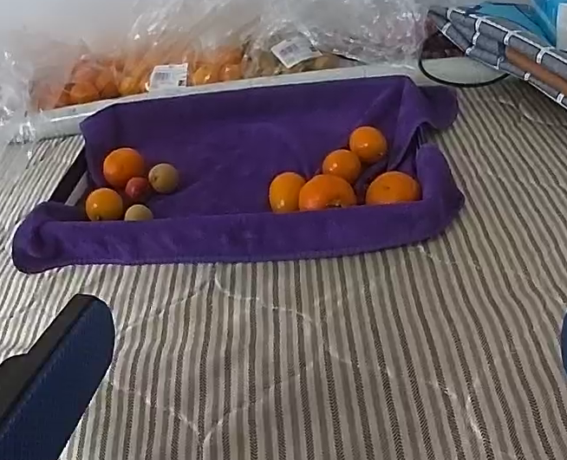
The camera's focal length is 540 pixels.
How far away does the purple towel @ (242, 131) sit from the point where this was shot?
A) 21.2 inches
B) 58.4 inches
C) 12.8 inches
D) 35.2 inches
A
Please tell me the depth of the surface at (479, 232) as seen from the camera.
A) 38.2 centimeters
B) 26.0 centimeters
A
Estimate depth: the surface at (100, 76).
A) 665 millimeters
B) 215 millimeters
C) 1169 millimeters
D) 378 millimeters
A
